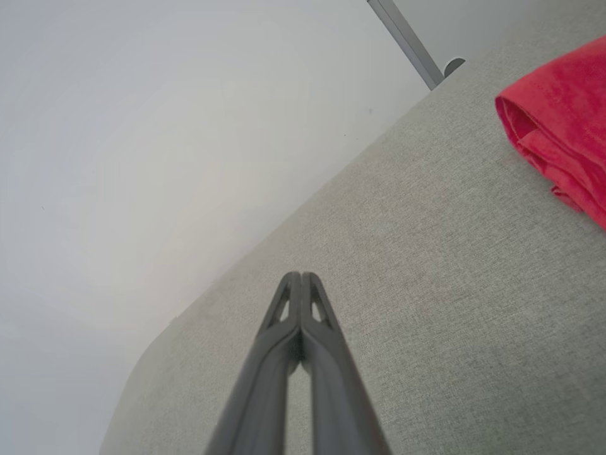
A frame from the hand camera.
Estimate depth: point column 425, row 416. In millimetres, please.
I'd estimate 170 millimetres.
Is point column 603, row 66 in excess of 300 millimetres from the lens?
no
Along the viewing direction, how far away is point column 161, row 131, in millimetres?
It's 602 millimetres away.
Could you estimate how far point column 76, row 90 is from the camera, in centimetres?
Around 52.8 centimetres.
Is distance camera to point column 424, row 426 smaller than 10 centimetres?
no
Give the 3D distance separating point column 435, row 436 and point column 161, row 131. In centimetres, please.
Best guess: 63.2 centimetres.
